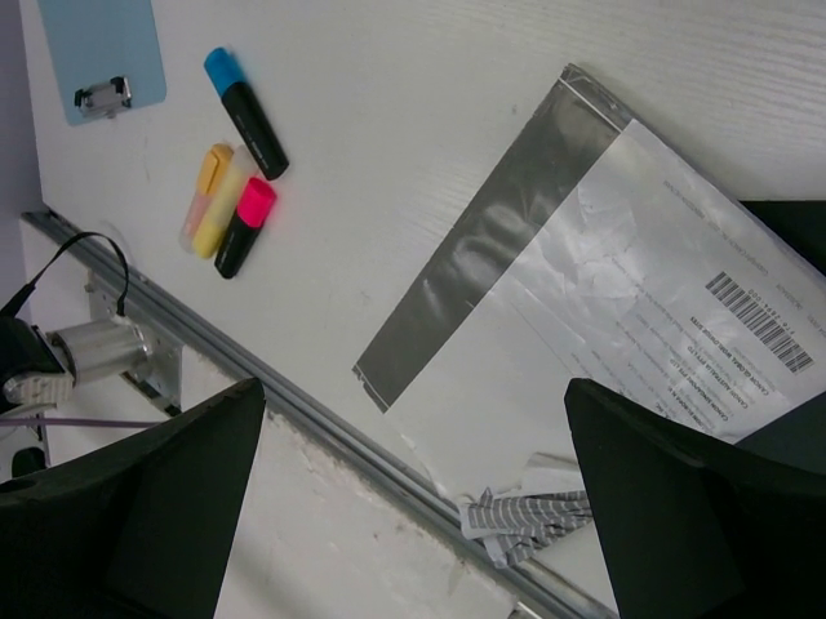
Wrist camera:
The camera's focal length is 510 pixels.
1. Which thirds line could the pale yellow tube at (211, 232) reach without crossing the centre of the frame: left or right?
A) right
B) left
B
2. With columns numbered from the left edge, is the column shift that would bring the marker at (239, 99) to the centre positive or negative?
A) negative
B) positive
B
3. If the marker at (239, 99) were slid sideways to the farther side edge of the photo, which edge would it reach, right or left?
A) left
B) right
B
